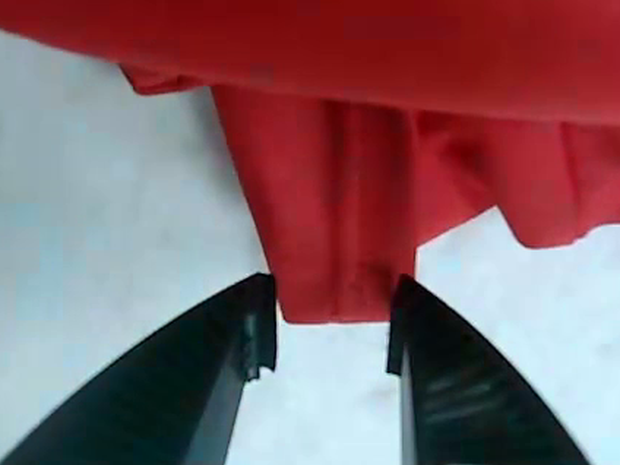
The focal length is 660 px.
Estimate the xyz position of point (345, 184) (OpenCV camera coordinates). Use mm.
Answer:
(7, -9, 129)

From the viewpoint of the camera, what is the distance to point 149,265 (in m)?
0.141

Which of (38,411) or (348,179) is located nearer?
(348,179)

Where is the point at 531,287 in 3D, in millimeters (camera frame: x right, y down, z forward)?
(48, 12, 143)

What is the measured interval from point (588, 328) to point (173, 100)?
0.102 meters

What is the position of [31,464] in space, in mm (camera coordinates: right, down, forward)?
(-34, 28, 83)

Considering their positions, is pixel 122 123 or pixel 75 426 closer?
pixel 75 426

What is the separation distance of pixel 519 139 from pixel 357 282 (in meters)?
0.042

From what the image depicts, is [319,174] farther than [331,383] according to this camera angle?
No

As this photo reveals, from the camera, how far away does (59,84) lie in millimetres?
125

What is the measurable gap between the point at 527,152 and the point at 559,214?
1.5cm

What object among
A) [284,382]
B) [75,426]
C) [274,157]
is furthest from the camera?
[284,382]

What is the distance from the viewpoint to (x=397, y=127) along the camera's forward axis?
0.126 meters

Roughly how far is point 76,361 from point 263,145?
68mm

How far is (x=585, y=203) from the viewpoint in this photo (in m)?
0.132

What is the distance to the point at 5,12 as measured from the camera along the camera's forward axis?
115mm

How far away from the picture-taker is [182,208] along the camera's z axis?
0.444 feet

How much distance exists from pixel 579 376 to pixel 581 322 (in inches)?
0.56

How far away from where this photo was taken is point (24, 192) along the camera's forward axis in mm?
134

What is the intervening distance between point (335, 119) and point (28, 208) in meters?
0.066

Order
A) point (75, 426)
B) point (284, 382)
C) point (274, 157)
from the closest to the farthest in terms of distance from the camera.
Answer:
point (75, 426) → point (274, 157) → point (284, 382)

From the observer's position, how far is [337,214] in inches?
5.13

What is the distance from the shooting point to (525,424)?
91 millimetres
